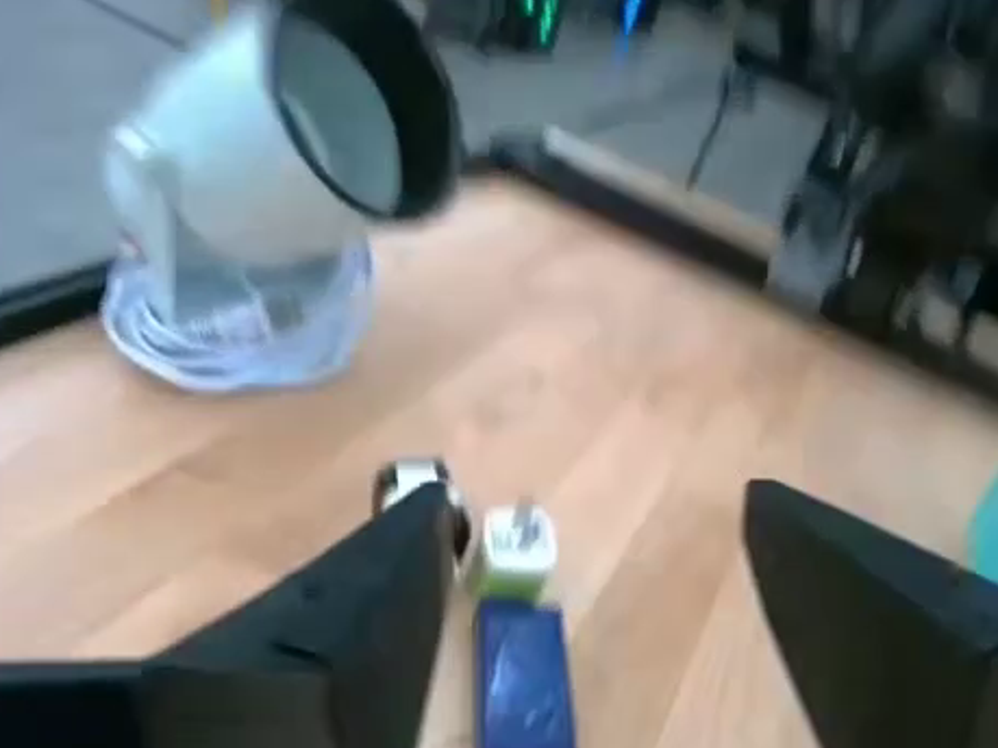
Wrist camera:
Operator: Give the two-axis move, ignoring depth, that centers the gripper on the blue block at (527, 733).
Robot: left 11 mm and down 143 mm
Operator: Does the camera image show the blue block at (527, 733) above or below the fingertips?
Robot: below
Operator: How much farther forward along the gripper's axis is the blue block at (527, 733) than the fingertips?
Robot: 91 mm
